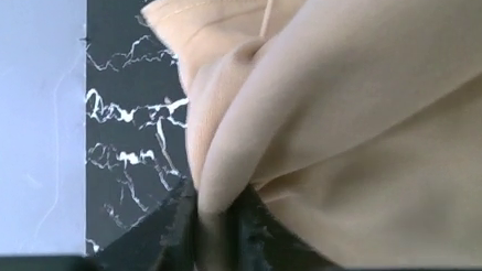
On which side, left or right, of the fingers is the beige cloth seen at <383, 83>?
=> right
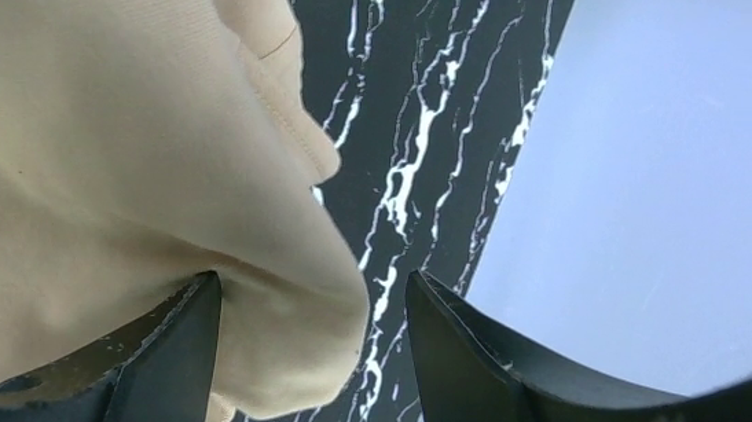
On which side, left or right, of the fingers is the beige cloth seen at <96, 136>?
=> left
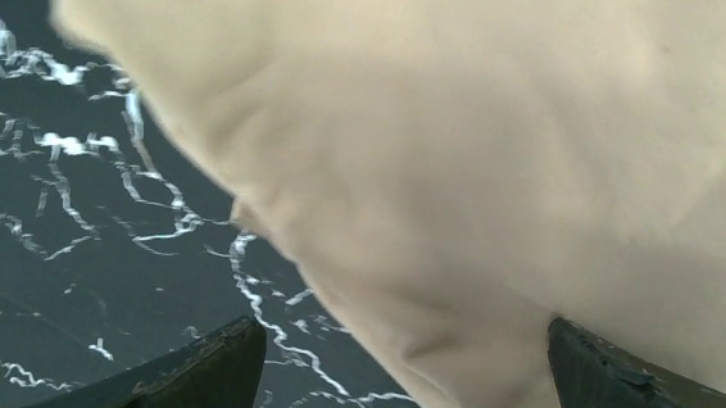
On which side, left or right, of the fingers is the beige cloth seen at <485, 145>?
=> right
